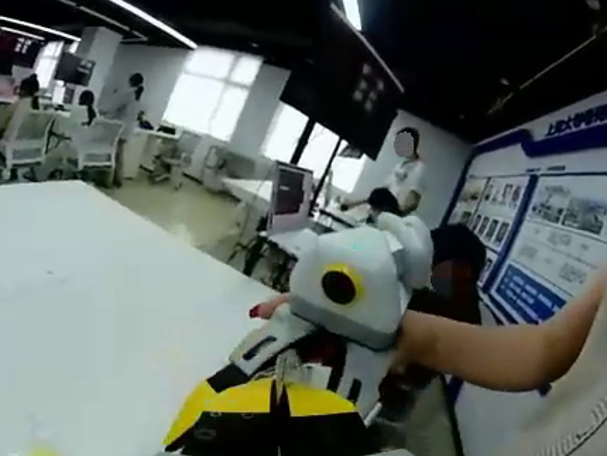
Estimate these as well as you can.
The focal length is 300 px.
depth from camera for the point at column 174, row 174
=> 4.402 metres
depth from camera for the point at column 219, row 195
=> 5.044 metres
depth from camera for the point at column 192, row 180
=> 5.061 metres
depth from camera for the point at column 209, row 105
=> 4.945 metres
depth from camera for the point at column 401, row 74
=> 3.453 metres
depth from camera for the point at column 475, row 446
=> 1.242 metres
